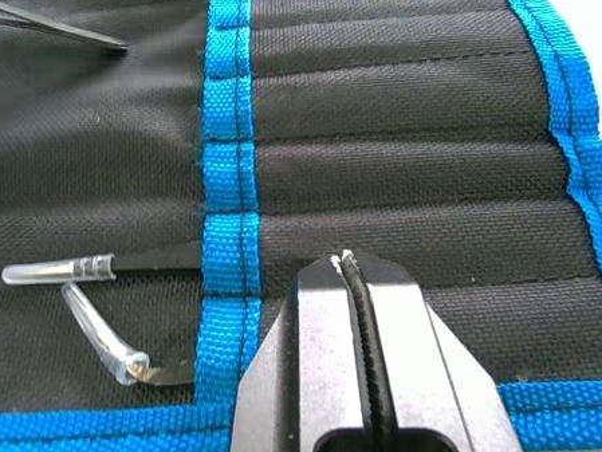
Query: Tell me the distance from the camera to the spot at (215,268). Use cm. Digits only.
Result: 10.5
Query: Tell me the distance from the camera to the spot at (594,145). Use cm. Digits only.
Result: 11.5
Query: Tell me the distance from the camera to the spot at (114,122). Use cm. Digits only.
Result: 12.6
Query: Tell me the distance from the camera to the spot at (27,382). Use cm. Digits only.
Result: 9.8
